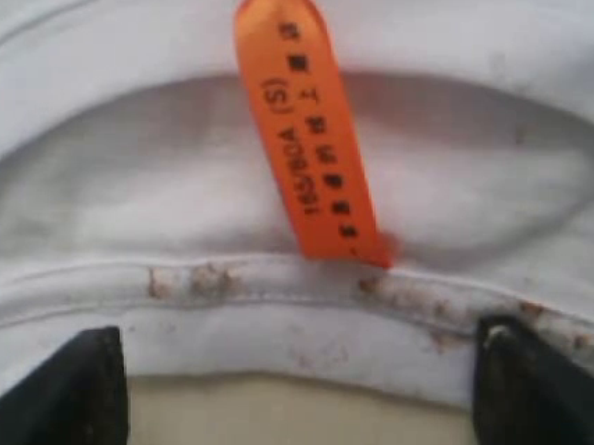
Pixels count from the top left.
how much to move the arm left or right and up or down so it lines up with the orange neck tag at (308,125)
=> right: 0.1 cm; up: 4.5 cm
